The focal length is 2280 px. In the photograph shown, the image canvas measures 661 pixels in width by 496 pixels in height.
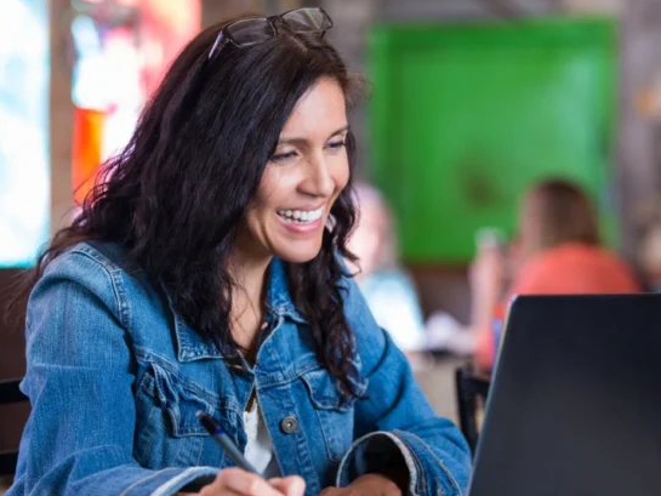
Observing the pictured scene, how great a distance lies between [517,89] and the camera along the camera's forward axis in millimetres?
12781

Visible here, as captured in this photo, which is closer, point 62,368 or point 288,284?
point 62,368

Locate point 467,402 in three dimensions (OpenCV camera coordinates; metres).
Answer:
(0.22, 0.25, 3.63)

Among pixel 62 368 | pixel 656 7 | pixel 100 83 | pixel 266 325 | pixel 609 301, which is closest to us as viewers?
pixel 609 301

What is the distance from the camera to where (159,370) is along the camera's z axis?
257cm

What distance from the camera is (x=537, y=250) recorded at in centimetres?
827

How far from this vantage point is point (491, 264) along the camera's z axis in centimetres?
875

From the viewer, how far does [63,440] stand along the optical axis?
90.8 inches

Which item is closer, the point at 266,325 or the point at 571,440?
the point at 571,440

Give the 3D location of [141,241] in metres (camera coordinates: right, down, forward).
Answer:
(-0.22, -0.01, 2.69)

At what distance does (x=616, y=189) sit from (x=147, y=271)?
9.82 m

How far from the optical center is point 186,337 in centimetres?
265

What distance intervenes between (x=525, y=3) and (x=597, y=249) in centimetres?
473

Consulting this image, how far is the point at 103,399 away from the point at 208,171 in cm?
39

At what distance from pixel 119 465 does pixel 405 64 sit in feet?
35.4

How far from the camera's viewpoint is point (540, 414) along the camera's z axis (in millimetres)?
1977

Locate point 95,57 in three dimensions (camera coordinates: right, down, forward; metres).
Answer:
(-0.90, -0.73, 8.71)

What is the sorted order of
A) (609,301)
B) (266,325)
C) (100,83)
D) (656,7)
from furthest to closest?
(656,7) → (100,83) → (266,325) → (609,301)

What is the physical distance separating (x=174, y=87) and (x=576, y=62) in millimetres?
9972

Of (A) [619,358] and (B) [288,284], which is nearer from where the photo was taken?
(A) [619,358]

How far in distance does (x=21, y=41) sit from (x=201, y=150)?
5.31 meters

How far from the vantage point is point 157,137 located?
2787 mm

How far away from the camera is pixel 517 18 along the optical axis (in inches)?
500
